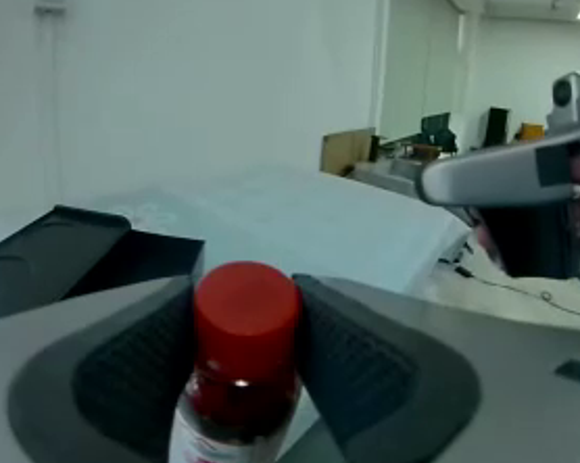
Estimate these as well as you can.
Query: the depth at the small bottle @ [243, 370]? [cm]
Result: about 10.7 cm
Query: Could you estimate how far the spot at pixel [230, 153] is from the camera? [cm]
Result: about 119.0 cm
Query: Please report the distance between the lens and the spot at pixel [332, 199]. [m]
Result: about 0.771 m
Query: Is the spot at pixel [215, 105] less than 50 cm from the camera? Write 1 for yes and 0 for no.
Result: 0
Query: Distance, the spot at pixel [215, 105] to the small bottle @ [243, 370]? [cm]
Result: about 108.8 cm
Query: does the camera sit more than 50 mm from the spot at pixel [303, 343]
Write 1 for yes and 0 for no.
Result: 1
